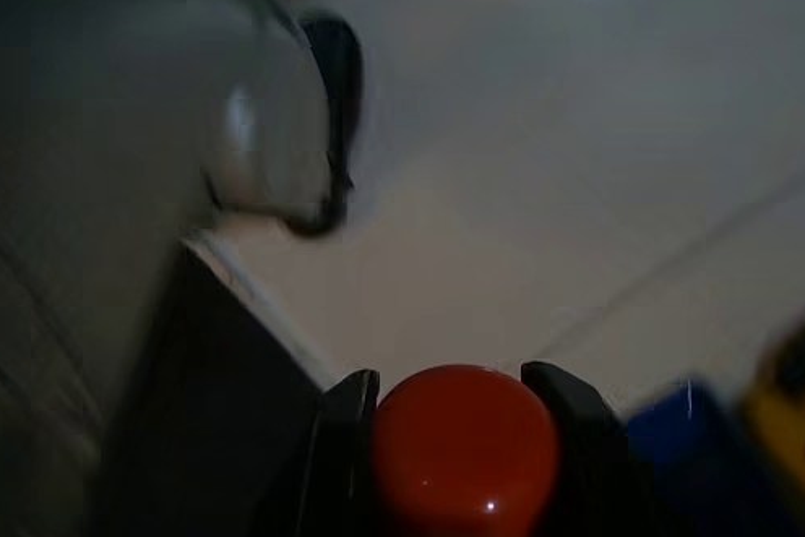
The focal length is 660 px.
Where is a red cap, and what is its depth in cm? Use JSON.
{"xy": [464, 438], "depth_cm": 8.1}
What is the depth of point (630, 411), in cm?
70.4
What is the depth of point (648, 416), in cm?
70.2
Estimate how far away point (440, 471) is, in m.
0.079
